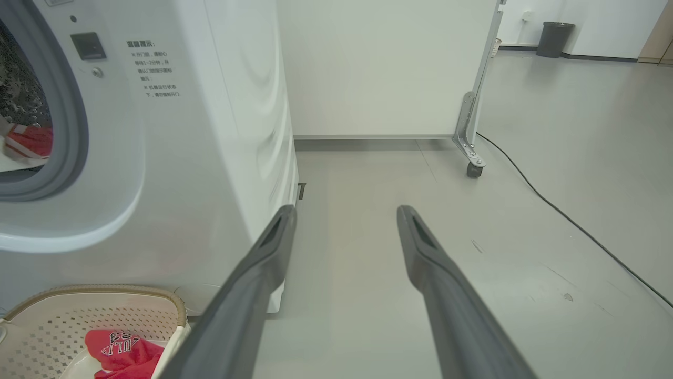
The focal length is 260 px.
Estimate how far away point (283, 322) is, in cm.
49.0
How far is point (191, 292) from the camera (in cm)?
41.7
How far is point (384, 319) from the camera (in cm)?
48.7
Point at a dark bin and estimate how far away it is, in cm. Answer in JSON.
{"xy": [554, 37], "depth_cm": 257.9}
